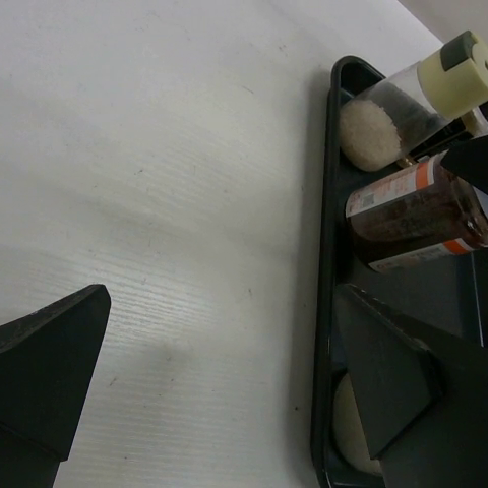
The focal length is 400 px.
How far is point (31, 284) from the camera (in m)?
0.173
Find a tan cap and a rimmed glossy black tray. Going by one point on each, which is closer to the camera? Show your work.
Tan cap: at (460, 76), depth ≈ 25.1 cm
Rimmed glossy black tray: at (460, 294), depth ≈ 37.0 cm
Comparison: 25.1 < 37.0
Answer: tan cap
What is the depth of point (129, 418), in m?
0.180
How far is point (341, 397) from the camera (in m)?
0.242
